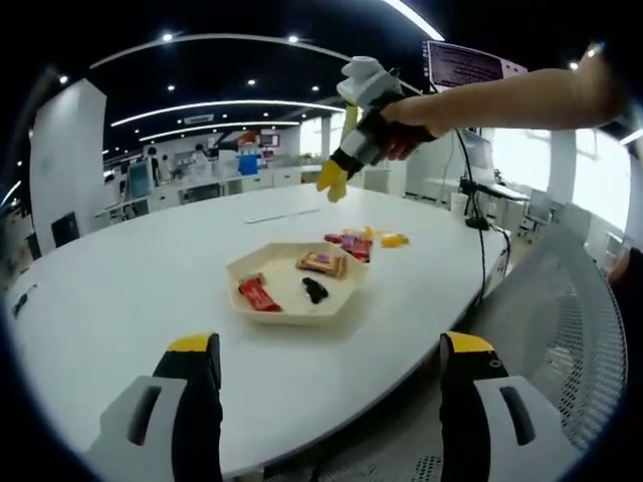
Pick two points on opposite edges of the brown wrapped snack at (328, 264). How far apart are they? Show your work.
Physical span ≈ 7.8 cm
Edges: (300, 259), (346, 268)
Span in pixels = √((346 - 300)² + (268 - 259)²) = 47 px
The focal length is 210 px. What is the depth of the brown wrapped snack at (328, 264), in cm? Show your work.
Depth = focal length × physical span / span in pixels = 210 × 7.8 / 47 = 34.9 cm
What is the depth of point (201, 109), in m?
4.004
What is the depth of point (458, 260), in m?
0.393
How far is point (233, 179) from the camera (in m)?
2.222
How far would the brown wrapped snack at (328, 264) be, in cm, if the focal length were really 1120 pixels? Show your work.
Depth = focal length × physical span / span in pixels = 1120 × 7.8 / 47 = 185.9 cm
